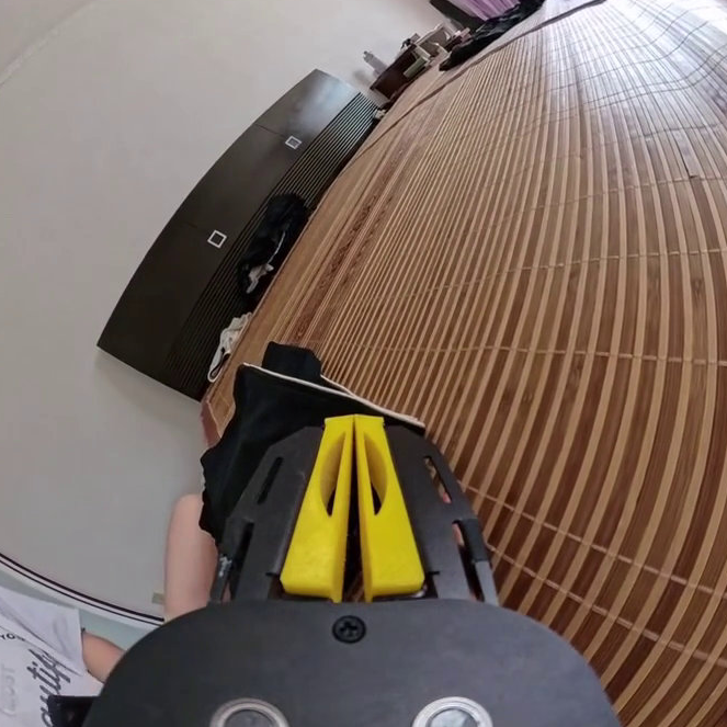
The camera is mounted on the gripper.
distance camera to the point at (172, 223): 1.6 m.
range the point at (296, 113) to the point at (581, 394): 2.6 m.
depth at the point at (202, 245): 1.6 m.
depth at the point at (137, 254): 1.5 m.
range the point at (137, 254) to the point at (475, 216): 1.9 m.
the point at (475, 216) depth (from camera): 0.3 m.
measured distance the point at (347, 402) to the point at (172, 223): 1.9 m.
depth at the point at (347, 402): 0.3 m.
